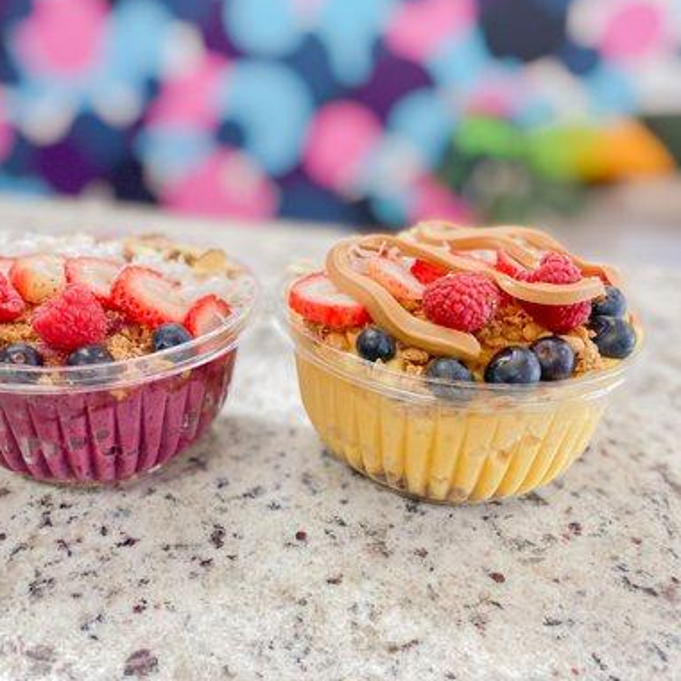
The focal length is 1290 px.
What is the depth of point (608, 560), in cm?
49.3
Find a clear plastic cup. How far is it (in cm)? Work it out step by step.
Position in the image: (447, 422)
Opposite edges: (303, 404), (586, 443)
Size in the image = √((586 - 303)² + (443 - 404)²) = 286 px
Real size ≈ 11.2 cm
Depth = focal length · real size / size in the image = 1290 · 11.2 / 286 = 50.5 cm
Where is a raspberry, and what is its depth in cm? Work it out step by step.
Position in the image: (558, 312)
Opposite edges: (551, 251), (563, 332)
Size in the image = √((563 - 551)² + (332 - 251)²) = 82 px
Real size ≈ 3.1 cm
Depth = focal length · real size / size in the image = 1290 · 3.1 / 82 = 48.8 cm
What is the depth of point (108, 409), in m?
0.502
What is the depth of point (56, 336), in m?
0.491
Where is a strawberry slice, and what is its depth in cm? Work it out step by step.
Position in the image: (325, 303)
Opposite edges: (291, 287), (366, 321)
Size in the image = √((366 - 291)² + (321 - 287)²) = 82 px
Real size ≈ 3.3 cm
Depth = focal length · real size / size in the image = 1290 · 3.3 / 82 = 51.9 cm
